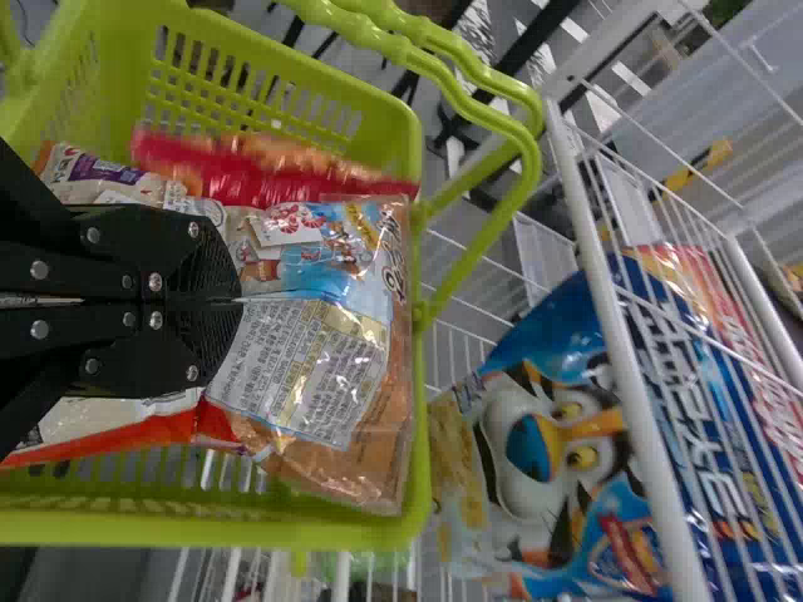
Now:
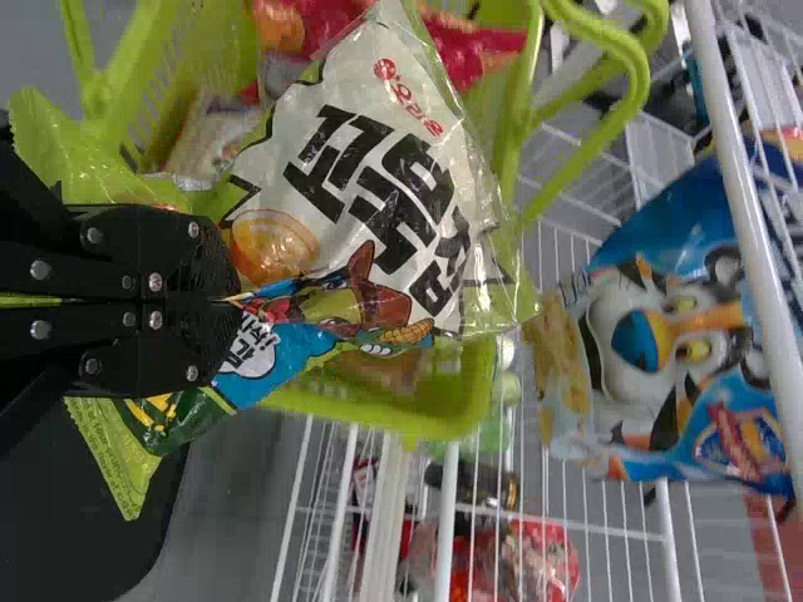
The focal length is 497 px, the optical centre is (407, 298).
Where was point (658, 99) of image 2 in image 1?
[541, 208]
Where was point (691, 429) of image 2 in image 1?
[586, 542]
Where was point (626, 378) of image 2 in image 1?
[521, 488]
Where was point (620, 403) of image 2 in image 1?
[516, 515]
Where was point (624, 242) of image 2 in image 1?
[515, 344]
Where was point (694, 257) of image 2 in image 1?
[577, 363]
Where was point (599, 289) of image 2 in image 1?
[491, 394]
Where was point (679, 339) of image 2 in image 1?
[568, 446]
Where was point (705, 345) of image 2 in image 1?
[593, 452]
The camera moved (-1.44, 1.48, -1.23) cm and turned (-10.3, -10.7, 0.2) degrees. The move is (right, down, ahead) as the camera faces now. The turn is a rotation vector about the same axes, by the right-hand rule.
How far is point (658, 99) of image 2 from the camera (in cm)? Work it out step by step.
In image 1: (541, 208)
Lens distortion: small
With the camera's turn undone = (541, 208) rotated by (10.3, 10.7, -0.2) degrees = (657, 100)
Parallax in x = 657 − 658 = -1 px, too small to triangulate
Depth ≈ 216.3 cm
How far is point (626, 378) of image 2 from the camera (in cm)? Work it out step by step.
In image 1: (521, 488)
Lens distortion: small
With the camera's turn undone = (521, 488) rotated by (10.3, 10.7, -0.2) degrees = (616, 399)
Parallax in y = 399 − 378 = 21 px
Pixels from centre = 399 − 298 = 101 px
Depth = (focal length × move down − pixels from centre × move ahead) ÷ parallax = (497 × 1.48 − 101 × (-1.23)) ÷ 21 = (735.56 − (-124.23)) ÷ 21 = 859.79 ÷ 21 = 40.9 cm
